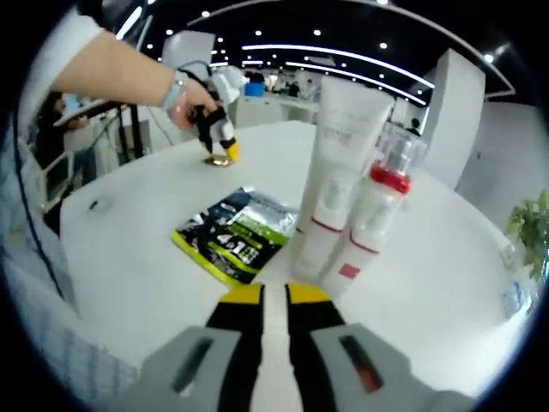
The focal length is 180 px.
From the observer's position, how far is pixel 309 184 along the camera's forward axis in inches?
6.40

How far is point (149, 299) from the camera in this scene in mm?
128

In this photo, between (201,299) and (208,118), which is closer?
(201,299)

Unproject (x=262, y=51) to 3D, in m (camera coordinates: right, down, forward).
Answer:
(-0.400, -4.769, 4.101)

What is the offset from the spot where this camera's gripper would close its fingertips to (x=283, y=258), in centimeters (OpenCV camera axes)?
(-0.2, 0.8, 7.5)

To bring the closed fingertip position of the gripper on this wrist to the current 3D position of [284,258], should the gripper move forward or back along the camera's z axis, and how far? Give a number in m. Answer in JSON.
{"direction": "forward", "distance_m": 0.075}

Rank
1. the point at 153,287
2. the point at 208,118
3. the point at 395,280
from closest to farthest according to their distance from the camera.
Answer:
1. the point at 153,287
2. the point at 395,280
3. the point at 208,118

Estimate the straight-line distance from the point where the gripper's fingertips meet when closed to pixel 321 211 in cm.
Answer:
5.5

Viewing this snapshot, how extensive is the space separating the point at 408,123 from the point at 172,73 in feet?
18.332

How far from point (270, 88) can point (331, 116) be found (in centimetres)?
549.7

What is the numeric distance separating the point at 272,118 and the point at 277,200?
8.551ft

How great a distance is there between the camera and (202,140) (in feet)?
1.102

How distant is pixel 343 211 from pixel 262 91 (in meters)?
3.304

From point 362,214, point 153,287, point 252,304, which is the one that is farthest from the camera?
point 153,287

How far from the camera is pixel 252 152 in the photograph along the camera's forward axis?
0.456m

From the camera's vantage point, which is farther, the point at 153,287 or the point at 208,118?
the point at 208,118

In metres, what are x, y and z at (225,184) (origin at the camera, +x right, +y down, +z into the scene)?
(-0.090, -0.034, 0.310)

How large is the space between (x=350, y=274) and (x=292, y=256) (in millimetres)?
84

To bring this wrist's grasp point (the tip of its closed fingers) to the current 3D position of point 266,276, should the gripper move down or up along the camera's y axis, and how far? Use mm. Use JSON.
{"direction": "down", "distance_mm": 21}

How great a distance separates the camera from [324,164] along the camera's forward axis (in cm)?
14.1

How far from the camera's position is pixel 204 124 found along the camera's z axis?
295 mm

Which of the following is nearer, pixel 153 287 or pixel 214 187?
pixel 153 287

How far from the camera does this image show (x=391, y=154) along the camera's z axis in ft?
0.384

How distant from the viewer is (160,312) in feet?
0.399

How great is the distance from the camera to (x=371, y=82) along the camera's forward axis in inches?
144.57

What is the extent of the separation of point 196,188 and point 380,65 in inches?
223.51

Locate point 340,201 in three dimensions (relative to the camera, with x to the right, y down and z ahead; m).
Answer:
(0.046, -0.002, 0.125)
